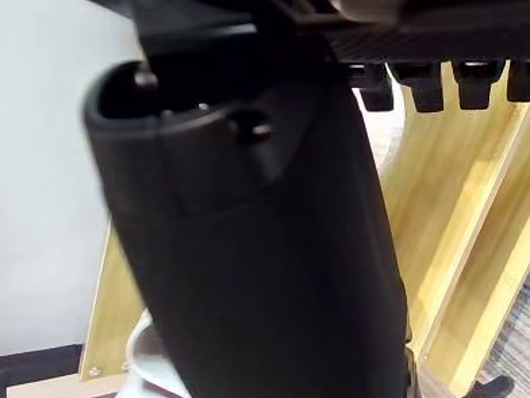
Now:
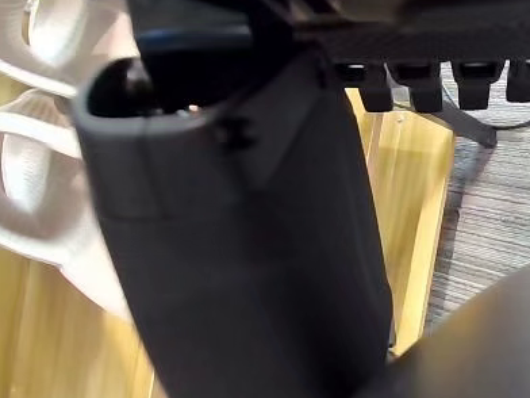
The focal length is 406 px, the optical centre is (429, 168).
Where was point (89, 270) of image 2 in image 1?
hidden
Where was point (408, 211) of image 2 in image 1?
out of view
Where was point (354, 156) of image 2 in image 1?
on the gripper
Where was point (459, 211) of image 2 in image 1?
out of view
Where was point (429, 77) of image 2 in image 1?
on the gripper
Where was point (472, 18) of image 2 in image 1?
on the gripper
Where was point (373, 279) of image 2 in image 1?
on the gripper
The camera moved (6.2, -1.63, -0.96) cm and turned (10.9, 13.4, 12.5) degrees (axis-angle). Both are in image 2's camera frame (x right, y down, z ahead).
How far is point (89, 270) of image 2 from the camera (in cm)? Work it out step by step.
Match in image 1: hidden, so can't triangulate
Depth ≈ 23.5 cm
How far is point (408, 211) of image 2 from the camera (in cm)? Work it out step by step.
Match in image 1: out of view, so can't triangulate
Depth ≈ 56.1 cm
